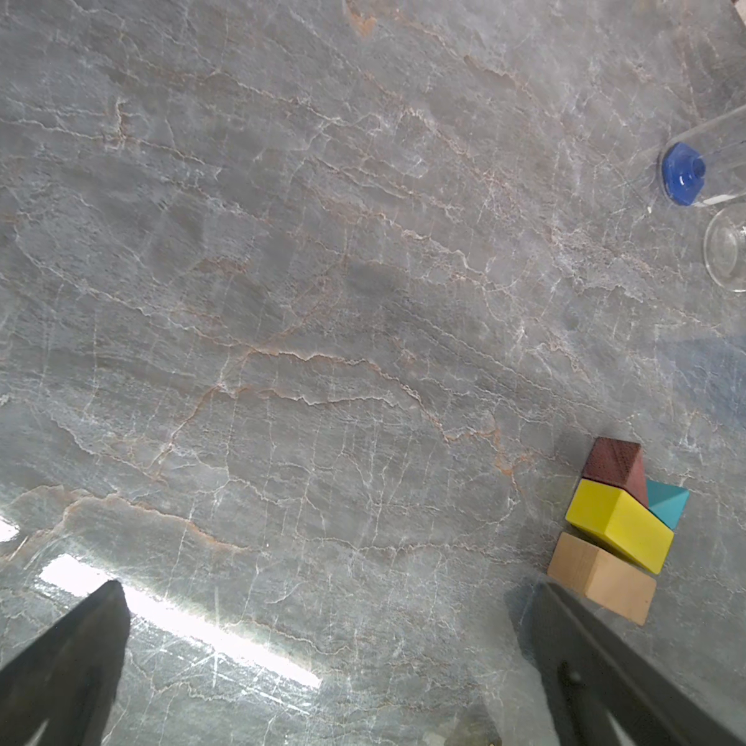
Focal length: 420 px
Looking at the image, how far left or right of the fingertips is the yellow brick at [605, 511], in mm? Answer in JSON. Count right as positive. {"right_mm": 176}
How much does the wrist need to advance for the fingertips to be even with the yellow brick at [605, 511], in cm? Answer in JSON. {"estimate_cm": 13.3}
